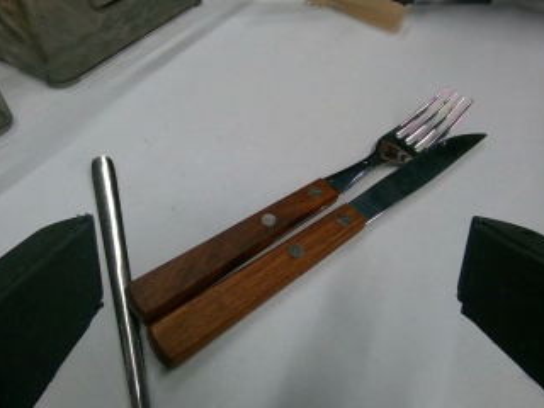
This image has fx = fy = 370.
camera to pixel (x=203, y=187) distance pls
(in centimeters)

It's 17.3 centimeters away.

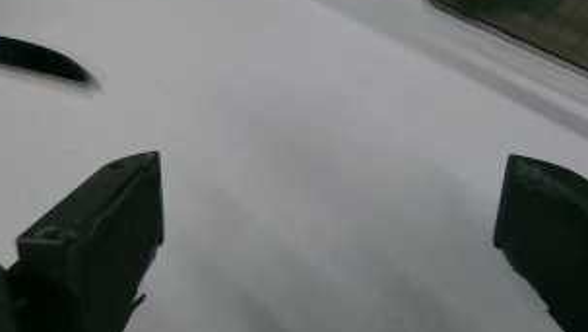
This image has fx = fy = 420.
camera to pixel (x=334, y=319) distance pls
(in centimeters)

It's 11.9 centimeters away.

